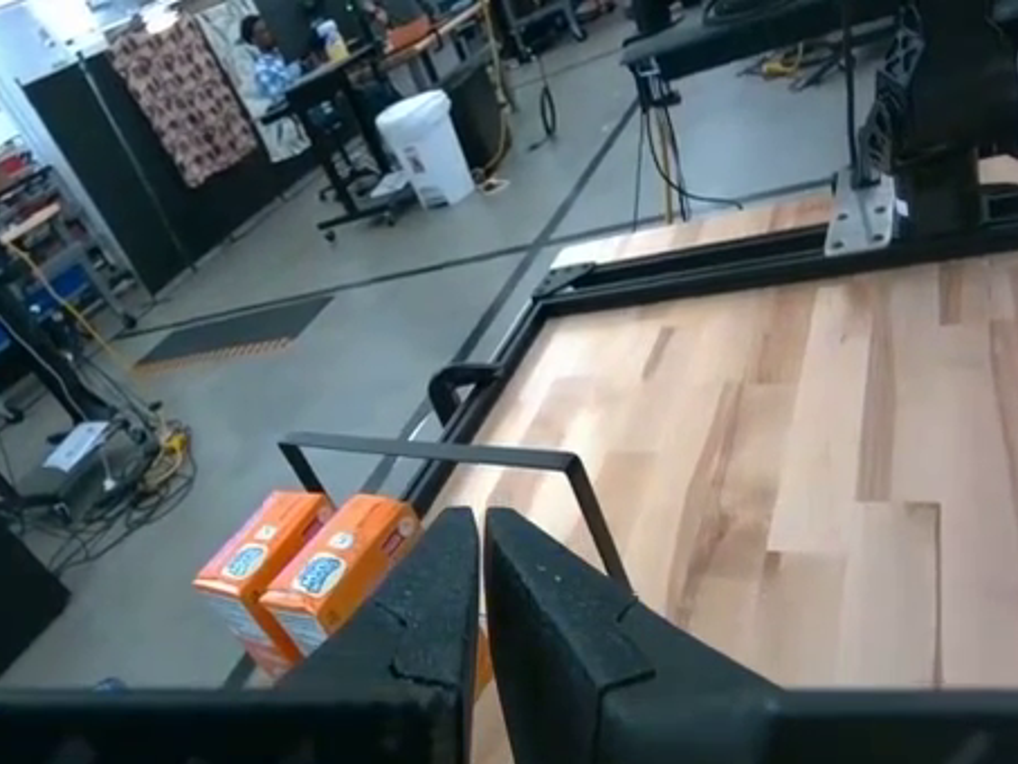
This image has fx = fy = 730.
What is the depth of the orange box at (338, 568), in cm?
33.7
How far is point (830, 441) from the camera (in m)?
0.491
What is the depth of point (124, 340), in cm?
505.1
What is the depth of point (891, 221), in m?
0.628
